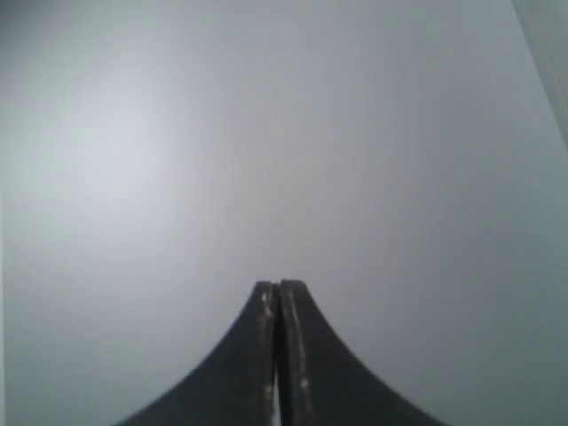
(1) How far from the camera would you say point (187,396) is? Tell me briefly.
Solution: Close to 0.066 meters.
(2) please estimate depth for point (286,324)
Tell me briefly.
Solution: Approximately 0.092 meters.
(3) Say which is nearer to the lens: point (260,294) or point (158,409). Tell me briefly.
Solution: Closer: point (158,409)
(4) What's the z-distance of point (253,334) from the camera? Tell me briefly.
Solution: Looks like 0.087 meters.
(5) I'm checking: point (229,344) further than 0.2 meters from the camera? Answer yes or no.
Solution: no
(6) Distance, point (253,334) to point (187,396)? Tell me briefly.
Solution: 0.023 meters or so.
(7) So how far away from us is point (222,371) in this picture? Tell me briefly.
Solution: Around 0.073 meters.
